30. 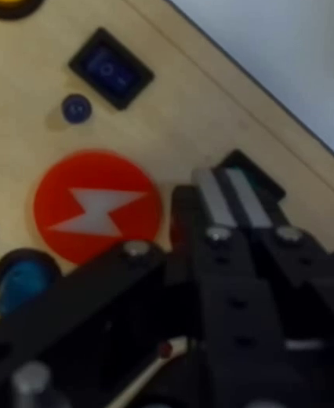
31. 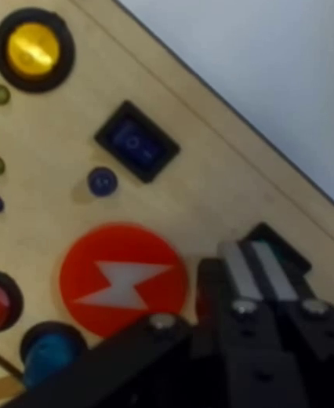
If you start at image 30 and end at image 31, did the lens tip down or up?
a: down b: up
b
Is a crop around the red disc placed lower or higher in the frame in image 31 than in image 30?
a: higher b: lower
b
